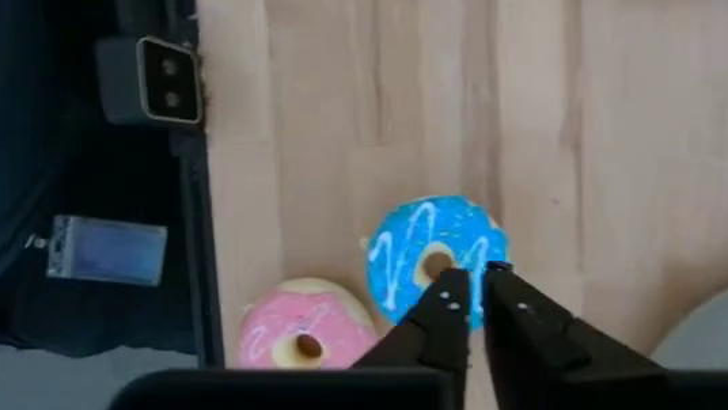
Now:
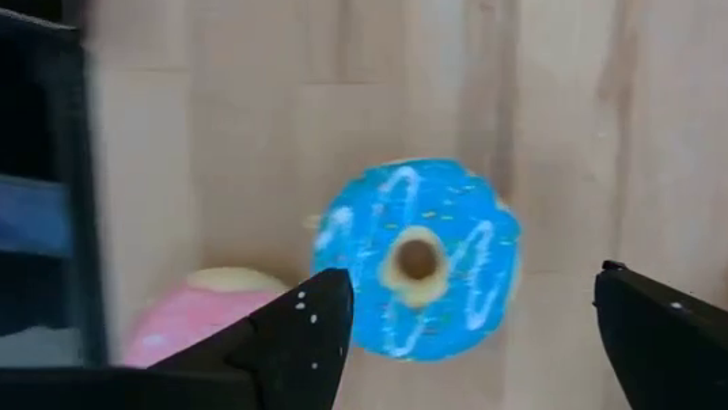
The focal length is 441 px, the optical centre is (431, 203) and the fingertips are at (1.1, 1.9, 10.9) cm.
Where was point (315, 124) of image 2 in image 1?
[362, 174]
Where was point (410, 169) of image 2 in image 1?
[430, 203]
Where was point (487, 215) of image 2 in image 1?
[484, 232]
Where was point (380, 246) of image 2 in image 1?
[412, 257]
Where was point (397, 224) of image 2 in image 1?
[423, 242]
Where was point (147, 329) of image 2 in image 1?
[254, 323]
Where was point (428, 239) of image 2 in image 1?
[444, 251]
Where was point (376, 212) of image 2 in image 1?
[408, 235]
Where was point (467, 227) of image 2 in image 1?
[471, 241]
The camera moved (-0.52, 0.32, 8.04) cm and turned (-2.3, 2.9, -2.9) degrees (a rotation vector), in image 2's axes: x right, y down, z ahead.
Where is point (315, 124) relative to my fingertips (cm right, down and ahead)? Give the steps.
Match in image 1: (362, 174)
Lens distortion: small
Without the rotation = (362, 174) rotated by (2.3, -2.9, 2.9) degrees = (341, 152)
Shift in y = 152 - 124 = 28 px
Pixels from centre = 152 - 203 = -51 px
Depth = (focal length · move down - pixels from centre · move ahead) / shift = (441 · 0.32 - (-51) · 8.04) / 28 = (141.12 - (-410.04)) / 28 = 551.16 / 28 = 19.7 cm
Right of the camera = (x - centre x) · depth / focal length = (315 - 431) · 19.7 / 441 = -5.2 cm
Down from the camera = (y - centre y) · depth / focal length = (124 - 203) · 19.7 / 441 = -3.5 cm
Offset = (right, down, depth) - fingertips = (-5.2, -3.5, 19.7) - (1.1, 1.9, 10.9) = (-6.3, -5.4, 8.8) cm
Is that point where the fingertips would close? no
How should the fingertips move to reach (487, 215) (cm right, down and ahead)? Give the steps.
Match in image 1: (484, 232)
Lens distortion: small
Without the rotation = (484, 232) rotated by (2.3, -2.9, 2.9) degrees = (460, 216)
Shift in x = 460 - 487 = -27 px
Pixels from centre = 460 - 431 = 29 px
Depth = (focal length · move right - pixels from centre · move ahead) / shift = (441 · (-0.52) - 29 · 8.04) / (-27) = (-229.32 - 233.16) / (-27) = -462.48 / (-27) = 17.1 cm
Right of the camera = (x - centre x) · depth / focal length = (487 - 431) · 17.1 / 441 = 2.2 cm
Down from the camera = (y - centre y) · depth / focal length = (215 - 203) · 17.1 / 441 = 0.5 cm
Offset = (right, down, depth) - fingertips = (2.2, 0.5, 17.1) - (1.1, 1.9, 10.9) = (1.1, -1.4, 6.2) cm
Is that point where the fingertips would close? no
